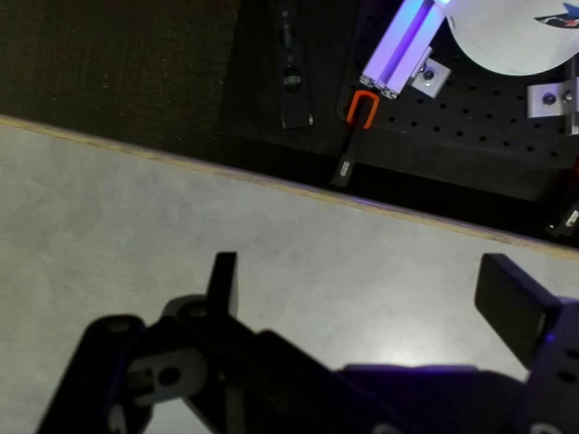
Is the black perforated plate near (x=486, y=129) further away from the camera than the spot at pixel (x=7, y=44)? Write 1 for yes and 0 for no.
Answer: 0
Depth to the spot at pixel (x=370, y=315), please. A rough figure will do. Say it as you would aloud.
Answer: five hundred twenty-seven millimetres
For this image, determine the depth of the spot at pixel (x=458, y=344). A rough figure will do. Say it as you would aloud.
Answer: five hundred twenty millimetres
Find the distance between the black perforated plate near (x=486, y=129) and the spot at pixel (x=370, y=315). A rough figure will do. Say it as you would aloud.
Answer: two hundred fifty millimetres
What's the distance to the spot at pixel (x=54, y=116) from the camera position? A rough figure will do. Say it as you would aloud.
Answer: one thousand three hundred eighty-six millimetres
